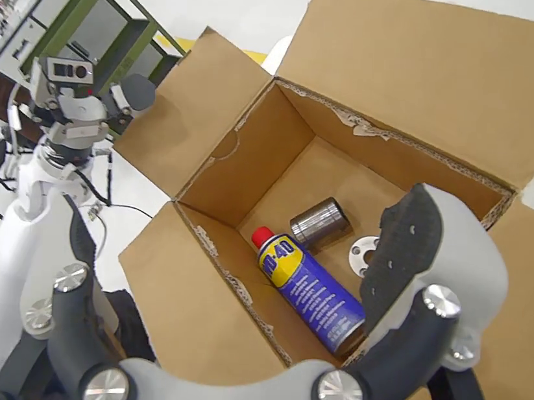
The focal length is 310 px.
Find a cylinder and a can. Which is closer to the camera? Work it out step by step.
Cylinder: pixel (320, 228), depth ≈ 42.8 cm
Can: pixel (311, 295), depth ≈ 38.0 cm
Comparison: 38.0 < 42.8
Closer to the camera: can
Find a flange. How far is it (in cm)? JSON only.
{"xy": [363, 249], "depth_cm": 40.3}
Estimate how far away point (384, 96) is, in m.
0.31
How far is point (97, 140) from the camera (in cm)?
41.2
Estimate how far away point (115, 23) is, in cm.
171.0
